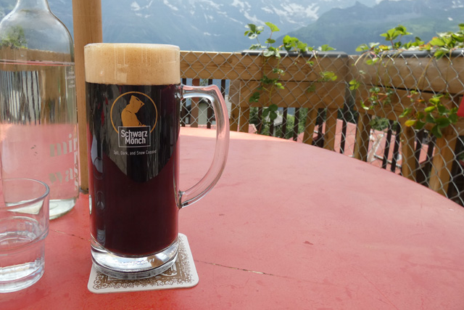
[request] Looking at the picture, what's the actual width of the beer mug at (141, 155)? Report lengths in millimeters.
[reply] 115 mm
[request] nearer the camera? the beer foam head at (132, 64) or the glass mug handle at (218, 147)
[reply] the beer foam head
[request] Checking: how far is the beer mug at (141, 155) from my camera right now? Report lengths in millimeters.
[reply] 333 mm
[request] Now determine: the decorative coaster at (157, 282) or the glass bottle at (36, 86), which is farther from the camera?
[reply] the glass bottle
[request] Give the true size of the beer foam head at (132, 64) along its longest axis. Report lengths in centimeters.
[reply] 7.7 cm
